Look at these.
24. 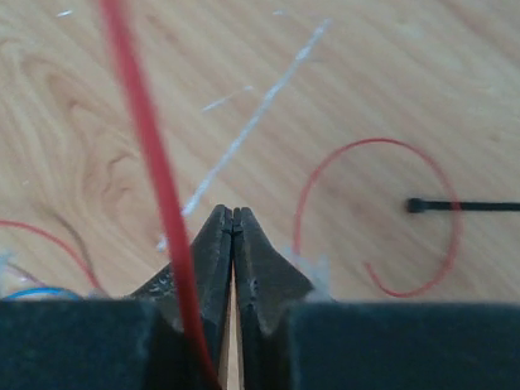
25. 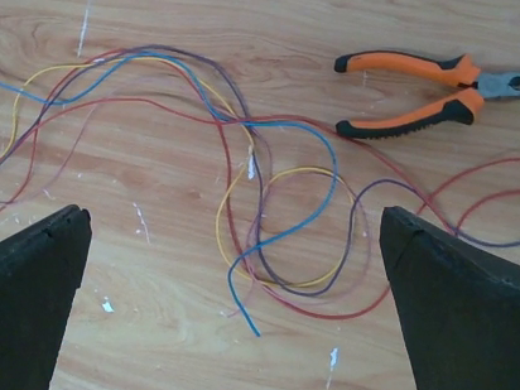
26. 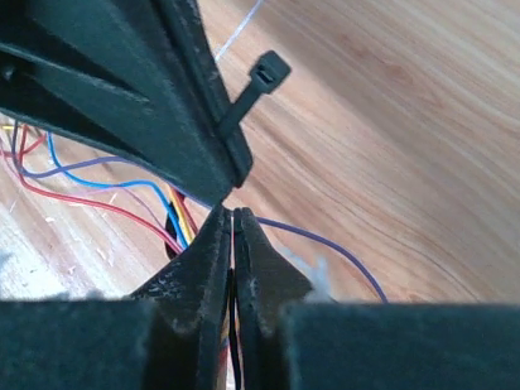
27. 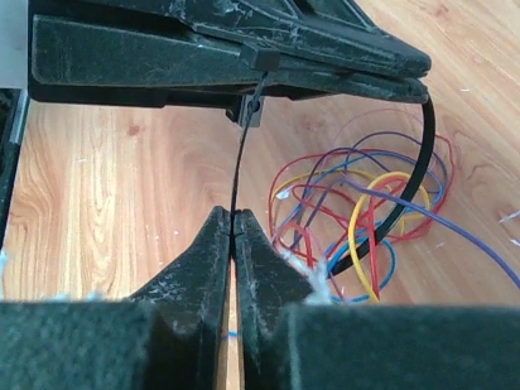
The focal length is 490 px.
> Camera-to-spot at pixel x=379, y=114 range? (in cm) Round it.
43 cm.
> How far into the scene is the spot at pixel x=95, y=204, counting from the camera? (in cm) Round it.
40 cm.
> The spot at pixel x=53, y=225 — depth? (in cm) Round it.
40 cm.
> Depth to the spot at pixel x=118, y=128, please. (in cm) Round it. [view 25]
38 cm.
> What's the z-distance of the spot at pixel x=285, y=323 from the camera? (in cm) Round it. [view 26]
4 cm.
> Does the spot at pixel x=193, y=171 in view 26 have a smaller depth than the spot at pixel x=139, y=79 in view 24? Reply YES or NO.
YES.
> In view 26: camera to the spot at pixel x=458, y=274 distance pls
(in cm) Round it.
20 cm.
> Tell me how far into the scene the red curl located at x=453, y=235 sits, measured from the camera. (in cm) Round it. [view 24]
28 cm.
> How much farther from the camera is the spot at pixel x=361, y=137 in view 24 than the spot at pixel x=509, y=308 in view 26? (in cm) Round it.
25 cm.
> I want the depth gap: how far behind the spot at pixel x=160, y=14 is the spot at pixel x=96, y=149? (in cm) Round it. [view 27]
31 cm.
